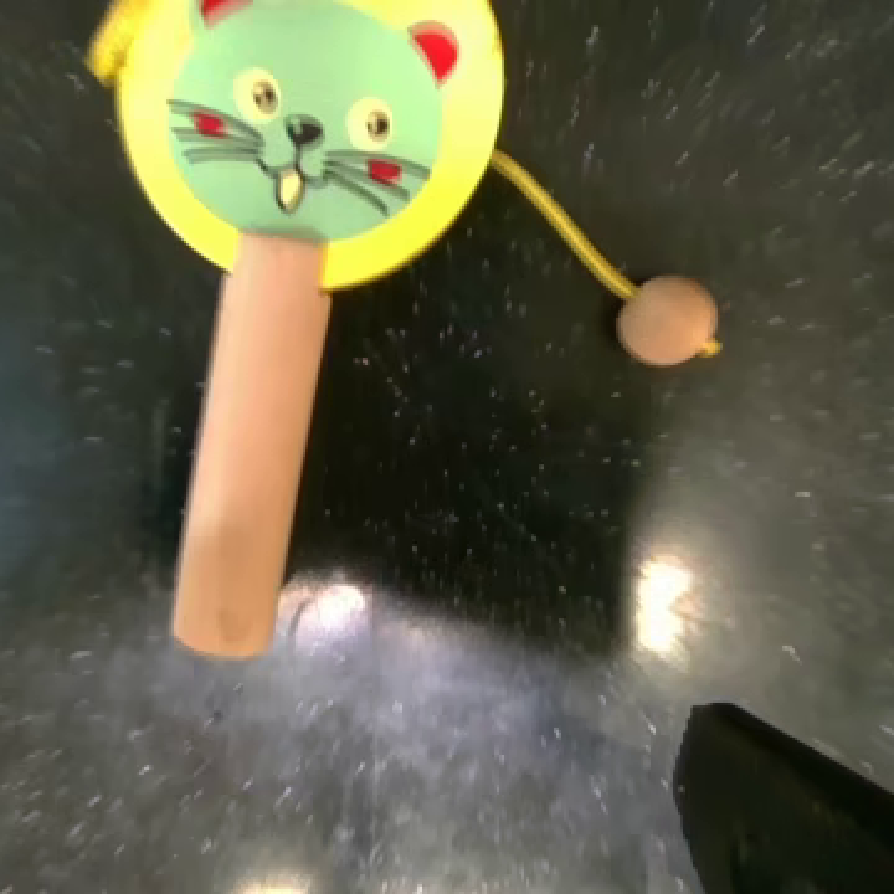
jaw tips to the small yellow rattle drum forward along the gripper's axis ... 36 millimeters
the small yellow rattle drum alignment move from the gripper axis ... Left: 3 millimeters, up: 64 millimeters
